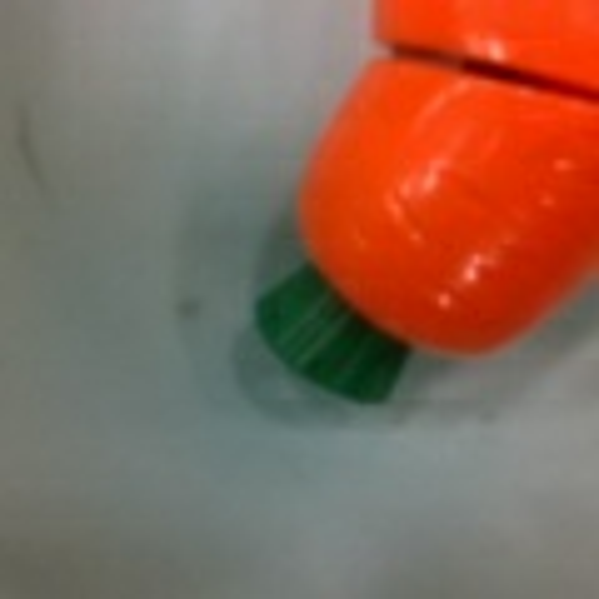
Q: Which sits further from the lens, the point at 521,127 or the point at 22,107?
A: the point at 22,107
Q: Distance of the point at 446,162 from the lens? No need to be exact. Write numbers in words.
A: seven centimetres
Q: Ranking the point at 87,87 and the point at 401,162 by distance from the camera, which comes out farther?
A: the point at 87,87
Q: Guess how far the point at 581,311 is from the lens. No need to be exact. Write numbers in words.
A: eleven centimetres
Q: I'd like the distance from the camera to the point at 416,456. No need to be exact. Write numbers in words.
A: eleven centimetres
